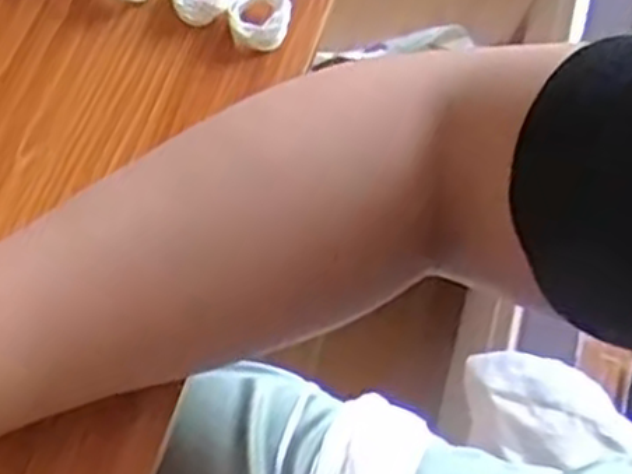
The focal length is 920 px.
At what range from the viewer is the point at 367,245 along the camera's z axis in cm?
35.8

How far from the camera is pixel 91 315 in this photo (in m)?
0.305

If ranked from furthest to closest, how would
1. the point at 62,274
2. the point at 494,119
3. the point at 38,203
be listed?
the point at 38,203, the point at 494,119, the point at 62,274

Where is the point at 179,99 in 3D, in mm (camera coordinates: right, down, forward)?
(-63, -63, 421)

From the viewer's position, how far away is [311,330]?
35.9cm

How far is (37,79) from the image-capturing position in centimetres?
40.5

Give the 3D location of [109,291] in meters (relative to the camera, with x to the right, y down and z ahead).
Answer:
(-0.069, 0.018, 0.305)

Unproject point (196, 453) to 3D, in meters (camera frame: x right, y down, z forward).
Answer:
(-0.076, 0.138, 0.578)

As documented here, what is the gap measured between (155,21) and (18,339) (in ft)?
0.641

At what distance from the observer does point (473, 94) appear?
34.2 cm

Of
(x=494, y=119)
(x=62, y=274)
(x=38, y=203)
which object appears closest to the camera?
(x=62, y=274)

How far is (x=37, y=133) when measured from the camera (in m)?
0.390

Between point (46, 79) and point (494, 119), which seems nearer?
point (494, 119)

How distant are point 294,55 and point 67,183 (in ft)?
0.410

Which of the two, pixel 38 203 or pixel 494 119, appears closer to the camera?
pixel 494 119

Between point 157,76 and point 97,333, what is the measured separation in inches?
6.04

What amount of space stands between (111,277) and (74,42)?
16.2cm

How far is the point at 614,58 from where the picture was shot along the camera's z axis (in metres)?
0.325

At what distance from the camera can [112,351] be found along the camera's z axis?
313mm

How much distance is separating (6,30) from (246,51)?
0.113 meters

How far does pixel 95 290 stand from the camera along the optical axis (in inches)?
11.91

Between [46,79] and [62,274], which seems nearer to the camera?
[62,274]

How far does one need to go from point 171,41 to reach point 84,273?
16.5 cm
